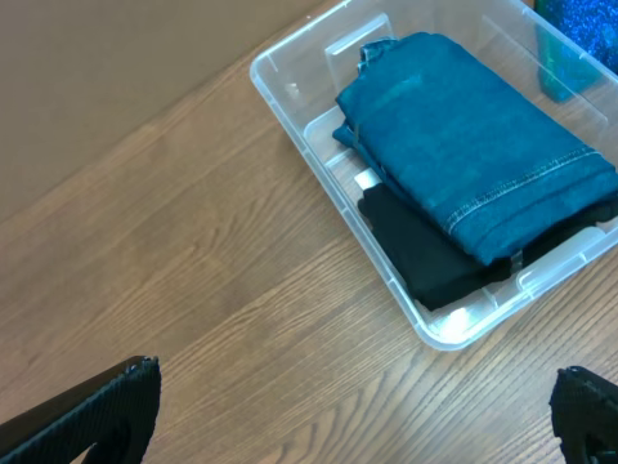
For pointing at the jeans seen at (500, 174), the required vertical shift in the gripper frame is down.
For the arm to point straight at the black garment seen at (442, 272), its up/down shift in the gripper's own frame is 14 centimetres down.
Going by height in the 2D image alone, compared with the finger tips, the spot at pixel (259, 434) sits lower.
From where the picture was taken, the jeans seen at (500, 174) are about 40 centimetres away.
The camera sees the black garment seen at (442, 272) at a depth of 41 centimetres.
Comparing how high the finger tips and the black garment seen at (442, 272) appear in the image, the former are lower.
